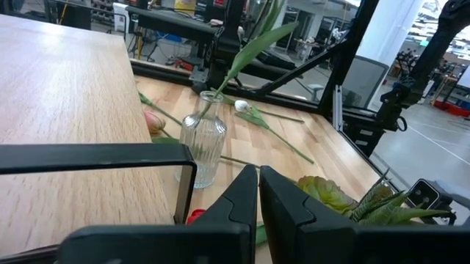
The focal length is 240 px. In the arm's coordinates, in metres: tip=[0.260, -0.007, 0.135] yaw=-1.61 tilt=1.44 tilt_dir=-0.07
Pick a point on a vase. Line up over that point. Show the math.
Vase: at (204, 128)
Going straight down, the gripper lands at: (250, 199)
Offset right in the picture ≈ -0.036 m
Offset up in the picture ≈ 0.203 m
Picture right, in the arm's axes = (cos(yaw), sin(yaw)) = (cos(-1.61), sin(-1.61)) = (-0.039, -0.999)
Picture up, in the arm's axes = (-sin(yaw), cos(yaw)) = (0.999, -0.039)
Move = offset right * picture right + offset up * picture up = -0.036 * (-0.039, -0.999) + 0.203 * (0.999, -0.039) = (0.204, 0.028) m
Goal = tip + move = (0.260, -0.007) + (0.204, 0.028) = (0.464, 0.021) m
Distance to move = sqrt(0.204^2 + 0.028^2) = 0.206 m
Lined up before moving (within 0.02 m)? 0.206 >= 0.02, so no
